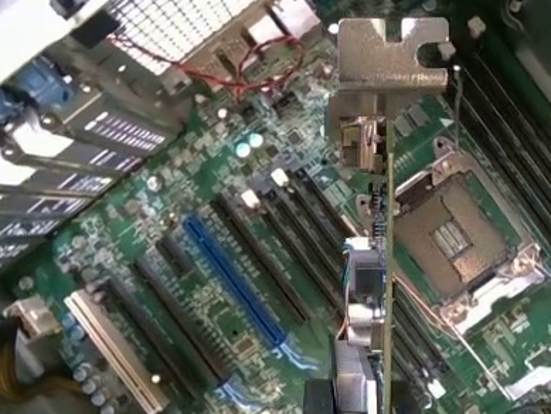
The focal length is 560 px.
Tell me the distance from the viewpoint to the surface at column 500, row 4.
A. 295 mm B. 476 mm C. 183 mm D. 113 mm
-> A.
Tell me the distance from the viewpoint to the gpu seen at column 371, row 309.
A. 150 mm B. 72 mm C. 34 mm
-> A.
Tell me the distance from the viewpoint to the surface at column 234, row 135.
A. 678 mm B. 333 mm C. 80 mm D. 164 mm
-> B.
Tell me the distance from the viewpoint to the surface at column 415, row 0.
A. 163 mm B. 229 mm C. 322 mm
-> C.
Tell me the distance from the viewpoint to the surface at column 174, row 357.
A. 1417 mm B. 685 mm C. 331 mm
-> C.
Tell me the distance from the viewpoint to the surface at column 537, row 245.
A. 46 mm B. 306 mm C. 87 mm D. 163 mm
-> B.
